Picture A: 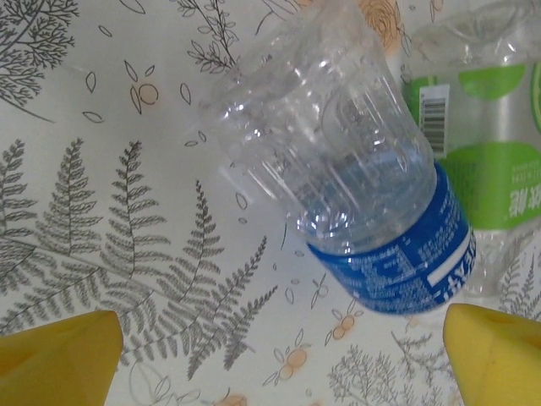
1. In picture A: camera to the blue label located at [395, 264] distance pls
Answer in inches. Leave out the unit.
4.6
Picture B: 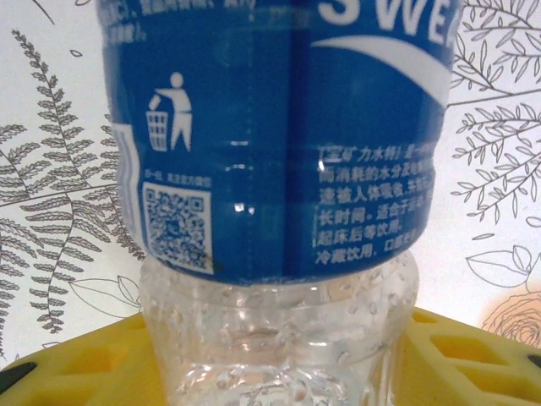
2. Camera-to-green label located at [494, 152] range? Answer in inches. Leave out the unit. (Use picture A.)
5.6
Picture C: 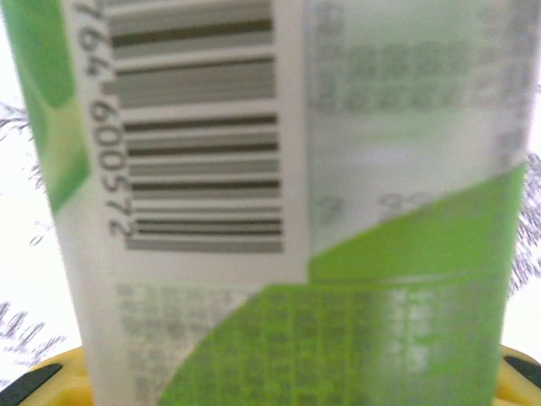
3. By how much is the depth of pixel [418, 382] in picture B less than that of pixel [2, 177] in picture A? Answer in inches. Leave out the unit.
1.6
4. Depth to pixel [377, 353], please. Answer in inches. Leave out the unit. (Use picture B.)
2.9
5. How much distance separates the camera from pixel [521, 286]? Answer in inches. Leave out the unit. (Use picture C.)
4.5
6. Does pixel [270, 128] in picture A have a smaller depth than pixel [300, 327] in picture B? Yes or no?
no
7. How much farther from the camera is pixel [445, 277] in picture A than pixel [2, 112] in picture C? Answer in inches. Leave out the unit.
1.4
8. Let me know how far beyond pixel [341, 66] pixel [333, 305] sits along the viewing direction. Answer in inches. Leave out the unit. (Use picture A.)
3.5
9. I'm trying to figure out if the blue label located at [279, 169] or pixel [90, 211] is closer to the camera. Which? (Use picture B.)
blue label located at [279, 169]
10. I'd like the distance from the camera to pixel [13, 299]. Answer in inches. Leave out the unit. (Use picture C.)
4.1
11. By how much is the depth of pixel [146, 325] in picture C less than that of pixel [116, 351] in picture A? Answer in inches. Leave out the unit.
1.6
